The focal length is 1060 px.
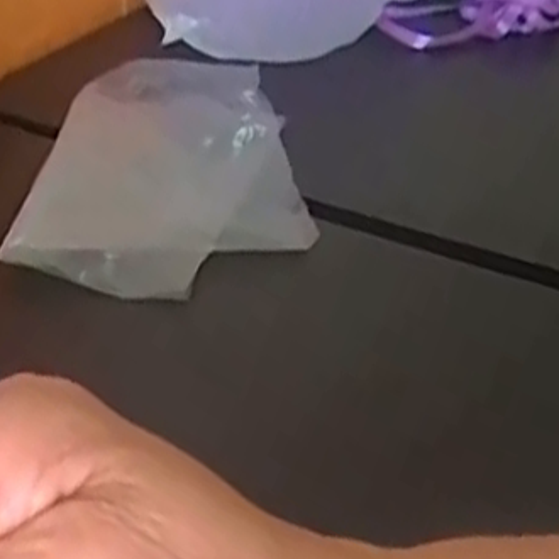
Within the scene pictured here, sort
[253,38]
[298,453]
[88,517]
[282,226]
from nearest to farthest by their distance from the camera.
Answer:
[88,517]
[282,226]
[298,453]
[253,38]

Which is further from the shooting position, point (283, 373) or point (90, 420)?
point (283, 373)

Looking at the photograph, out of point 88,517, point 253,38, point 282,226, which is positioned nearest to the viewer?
point 88,517

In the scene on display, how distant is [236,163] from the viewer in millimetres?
600

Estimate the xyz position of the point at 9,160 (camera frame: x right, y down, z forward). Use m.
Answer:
(-0.159, -0.070, 0.629)

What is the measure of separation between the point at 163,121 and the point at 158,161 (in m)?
0.039

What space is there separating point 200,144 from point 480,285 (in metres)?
0.183

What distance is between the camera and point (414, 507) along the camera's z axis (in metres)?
0.596

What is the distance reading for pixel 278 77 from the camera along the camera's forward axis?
723 mm

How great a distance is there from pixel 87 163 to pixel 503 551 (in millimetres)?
379

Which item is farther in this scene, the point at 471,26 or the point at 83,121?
the point at 471,26

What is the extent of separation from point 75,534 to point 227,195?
405 millimetres

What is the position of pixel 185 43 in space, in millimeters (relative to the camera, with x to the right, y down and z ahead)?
(-59, -149, 678)

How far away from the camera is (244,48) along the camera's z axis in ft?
2.450

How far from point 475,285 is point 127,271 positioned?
17.0 centimetres

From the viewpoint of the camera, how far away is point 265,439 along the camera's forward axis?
60.5cm

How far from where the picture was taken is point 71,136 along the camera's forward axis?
1.956 ft

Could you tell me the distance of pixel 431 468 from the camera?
0.580 metres

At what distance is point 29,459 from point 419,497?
1.454 feet

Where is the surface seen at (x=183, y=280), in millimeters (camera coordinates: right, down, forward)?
(-46, 1, 507)

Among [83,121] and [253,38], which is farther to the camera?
[253,38]

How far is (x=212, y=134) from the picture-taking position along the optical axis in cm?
61.3

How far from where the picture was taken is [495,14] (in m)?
0.777
